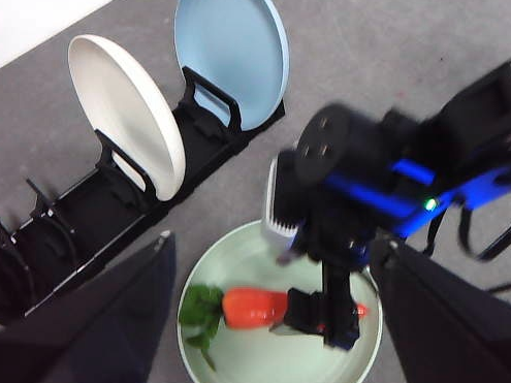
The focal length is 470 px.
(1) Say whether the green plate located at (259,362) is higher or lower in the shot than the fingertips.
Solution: The green plate located at (259,362) is lower in the shot.
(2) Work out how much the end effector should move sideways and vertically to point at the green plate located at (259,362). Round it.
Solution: Shift it 1 centimeter left and 28 centimeters down.
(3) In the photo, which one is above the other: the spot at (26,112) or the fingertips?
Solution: In the photo, the spot at (26,112) is above the fingertips.
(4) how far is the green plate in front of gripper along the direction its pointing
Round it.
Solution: 24 centimeters ahead.
